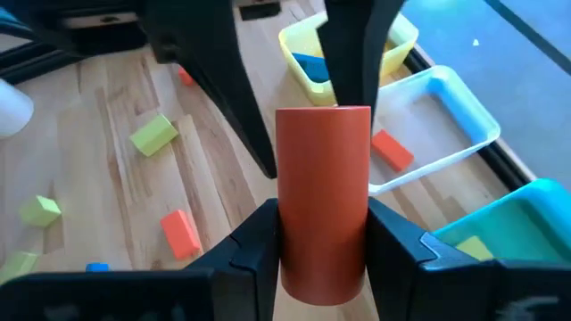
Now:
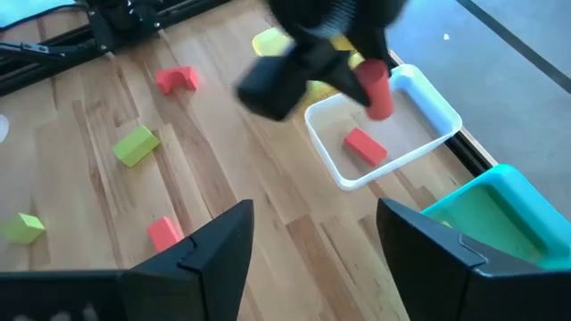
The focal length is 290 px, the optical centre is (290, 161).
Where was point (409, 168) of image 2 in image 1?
[437, 176]
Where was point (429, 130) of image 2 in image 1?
[461, 137]
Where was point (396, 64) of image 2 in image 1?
[428, 66]
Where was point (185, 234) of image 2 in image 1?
[198, 229]
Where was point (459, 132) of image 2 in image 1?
[495, 141]
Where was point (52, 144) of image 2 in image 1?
[73, 129]
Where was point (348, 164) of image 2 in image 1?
[372, 168]
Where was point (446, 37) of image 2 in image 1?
[476, 42]
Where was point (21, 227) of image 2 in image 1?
[38, 210]
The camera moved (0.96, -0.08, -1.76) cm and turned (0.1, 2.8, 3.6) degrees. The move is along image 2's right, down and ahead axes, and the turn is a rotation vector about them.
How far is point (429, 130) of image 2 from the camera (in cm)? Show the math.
In image 1: (461, 137)
Lens distortion: small
Corrected for the turn = (461, 137) rotated by (-0.1, -2.8, -3.6) degrees = (441, 128)
Shift in x = 441 - 429 = 12 px
Pixels from centre = 441 - 290 = 151 px
Depth = (focal length * move right - pixels from centre * move ahead) / shift = (290 * 0.96 - 151 * (-1.76)) / 12 = (278.4 - (-265.76)) / 12 = 544.16 / 12 = 45.3 cm
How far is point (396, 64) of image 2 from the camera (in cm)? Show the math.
In image 1: (428, 66)
Lens distortion: small
Corrected for the turn = (428, 66) rotated by (-0.1, -2.8, -3.6) degrees = (405, 61)
Shift in x = 405 - 396 = 9 px, too small to triangulate
Depth ≈ 49.6 cm
